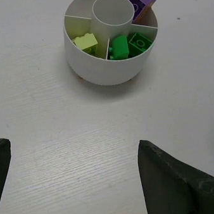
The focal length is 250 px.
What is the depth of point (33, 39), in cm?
48.3
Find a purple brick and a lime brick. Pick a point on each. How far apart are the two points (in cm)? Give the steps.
Purple brick: at (143, 1), depth ≈ 38.4 cm
Lime brick: at (85, 42), depth ≈ 37.1 cm
Offset across the image ≈ 11.3 cm
Depth offset = 38.4 - 37.1 = 1.3 cm
Straight-line distance = √(offset across the image² + depth offset²) = √(11.3² + 1.3²) = 11.4 cm
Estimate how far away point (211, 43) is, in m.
0.493
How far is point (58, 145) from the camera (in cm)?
40.1
